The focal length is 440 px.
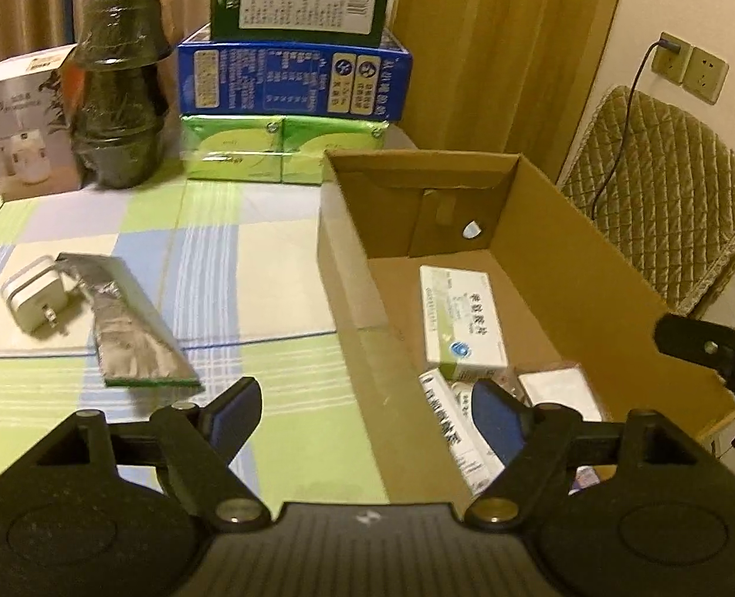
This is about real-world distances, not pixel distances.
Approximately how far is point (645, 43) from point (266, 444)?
932 millimetres

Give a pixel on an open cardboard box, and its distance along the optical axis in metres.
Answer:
(570, 246), 0.366 metres

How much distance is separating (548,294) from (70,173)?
0.588 meters

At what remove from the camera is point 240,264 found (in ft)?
1.411

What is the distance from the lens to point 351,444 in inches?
12.22

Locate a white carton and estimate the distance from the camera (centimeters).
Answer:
(17, 134), 38.8 centimeters

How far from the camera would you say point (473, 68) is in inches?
27.54

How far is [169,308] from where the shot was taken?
14.77 inches

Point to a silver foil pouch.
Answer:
(134, 331)

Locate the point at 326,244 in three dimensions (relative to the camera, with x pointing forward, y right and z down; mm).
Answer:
(380, -36, -47)

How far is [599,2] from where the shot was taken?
647 millimetres

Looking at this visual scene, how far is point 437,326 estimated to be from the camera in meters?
0.371

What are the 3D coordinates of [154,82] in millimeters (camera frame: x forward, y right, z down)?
(439, -258, -257)

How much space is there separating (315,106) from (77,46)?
303 millimetres

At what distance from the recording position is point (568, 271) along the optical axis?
1.229 ft

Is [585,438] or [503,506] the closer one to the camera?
[503,506]

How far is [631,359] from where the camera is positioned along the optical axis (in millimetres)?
306

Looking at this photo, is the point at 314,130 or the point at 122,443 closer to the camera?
the point at 122,443

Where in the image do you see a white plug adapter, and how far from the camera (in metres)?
(35, 300), 0.298 metres

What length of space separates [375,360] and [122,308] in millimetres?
197

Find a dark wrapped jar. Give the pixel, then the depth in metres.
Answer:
[118, 92], 0.408 metres

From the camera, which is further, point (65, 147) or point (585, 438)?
point (65, 147)
